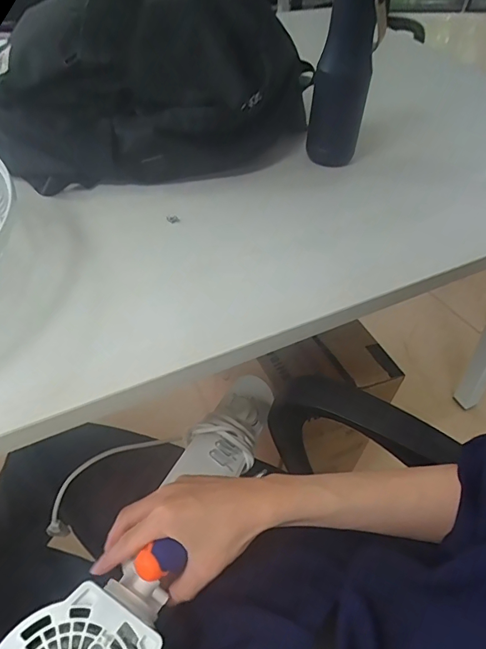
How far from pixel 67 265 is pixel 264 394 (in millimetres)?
329

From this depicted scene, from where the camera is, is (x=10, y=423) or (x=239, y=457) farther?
(x=239, y=457)

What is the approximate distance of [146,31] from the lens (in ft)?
1.972

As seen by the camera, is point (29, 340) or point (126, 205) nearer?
point (29, 340)

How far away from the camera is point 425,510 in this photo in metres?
0.401

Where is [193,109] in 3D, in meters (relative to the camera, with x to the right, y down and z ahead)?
(-0.060, -0.261, 0.551)

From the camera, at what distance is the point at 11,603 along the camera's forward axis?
1.647ft

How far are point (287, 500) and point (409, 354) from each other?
110.8 cm

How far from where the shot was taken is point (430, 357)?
141.1 cm

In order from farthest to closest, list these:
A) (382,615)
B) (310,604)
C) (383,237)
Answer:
(383,237)
(310,604)
(382,615)

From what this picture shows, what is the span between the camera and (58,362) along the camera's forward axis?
0.393m

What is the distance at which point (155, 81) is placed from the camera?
1.816 ft

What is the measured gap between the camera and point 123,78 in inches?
21.29

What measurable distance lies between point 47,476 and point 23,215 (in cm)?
36.3

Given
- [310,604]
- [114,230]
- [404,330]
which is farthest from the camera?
[404,330]

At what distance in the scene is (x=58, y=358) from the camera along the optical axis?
39.7 cm

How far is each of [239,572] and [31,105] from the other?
0.586 m

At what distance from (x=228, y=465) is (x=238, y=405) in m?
0.103

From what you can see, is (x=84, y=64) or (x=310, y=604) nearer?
(x=310, y=604)

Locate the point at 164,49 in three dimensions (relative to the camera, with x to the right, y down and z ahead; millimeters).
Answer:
(-100, -349, 581)

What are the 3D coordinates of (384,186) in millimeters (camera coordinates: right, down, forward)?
(213, -205, 665)

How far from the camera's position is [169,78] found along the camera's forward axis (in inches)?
21.84

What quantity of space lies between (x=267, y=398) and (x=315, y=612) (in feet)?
1.063
